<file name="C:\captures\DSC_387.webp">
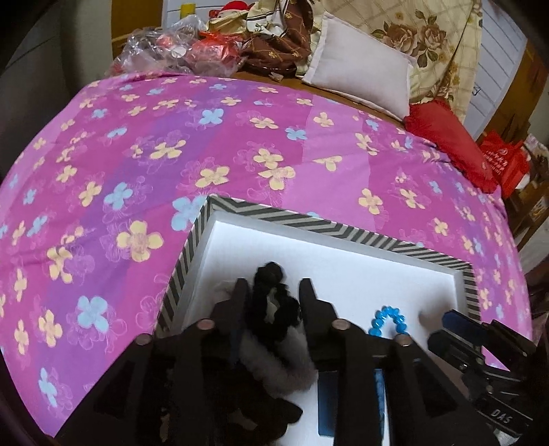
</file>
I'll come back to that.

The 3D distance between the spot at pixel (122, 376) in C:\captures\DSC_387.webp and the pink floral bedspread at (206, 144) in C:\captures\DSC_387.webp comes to 27.1 cm.
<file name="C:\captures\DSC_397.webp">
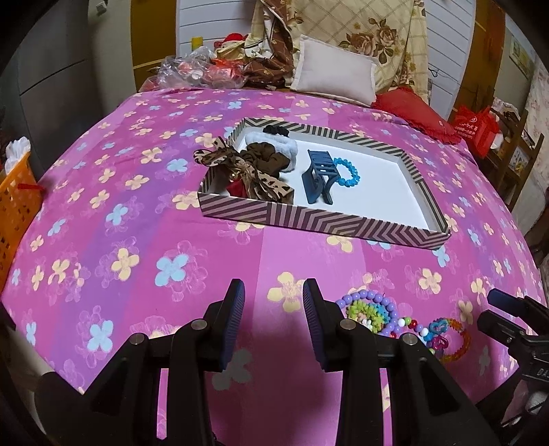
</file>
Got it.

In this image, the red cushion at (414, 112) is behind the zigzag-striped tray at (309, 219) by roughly 39.8 cm.
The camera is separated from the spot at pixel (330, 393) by 13.5 cm.
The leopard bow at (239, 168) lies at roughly 24.7 cm from the camera.
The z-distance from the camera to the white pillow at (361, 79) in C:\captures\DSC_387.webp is 52.3 cm.
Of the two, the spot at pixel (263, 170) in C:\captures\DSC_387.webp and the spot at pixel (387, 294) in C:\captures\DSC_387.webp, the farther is the spot at pixel (263, 170) in C:\captures\DSC_387.webp.
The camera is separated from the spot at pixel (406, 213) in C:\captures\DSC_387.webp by 26.2 cm.
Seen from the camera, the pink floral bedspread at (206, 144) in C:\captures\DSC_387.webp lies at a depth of 25.7 cm.
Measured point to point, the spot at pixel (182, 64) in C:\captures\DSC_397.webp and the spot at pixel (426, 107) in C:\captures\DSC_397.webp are 112.2 cm apart.
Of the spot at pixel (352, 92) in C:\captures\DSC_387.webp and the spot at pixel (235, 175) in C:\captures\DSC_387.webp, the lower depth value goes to the spot at pixel (235, 175) in C:\captures\DSC_387.webp.
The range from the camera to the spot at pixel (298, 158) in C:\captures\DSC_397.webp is 33.7 cm.
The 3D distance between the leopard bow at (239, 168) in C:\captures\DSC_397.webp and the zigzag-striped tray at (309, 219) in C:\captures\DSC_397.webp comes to 10.4 cm.
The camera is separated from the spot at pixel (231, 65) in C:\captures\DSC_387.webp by 47.1 cm.
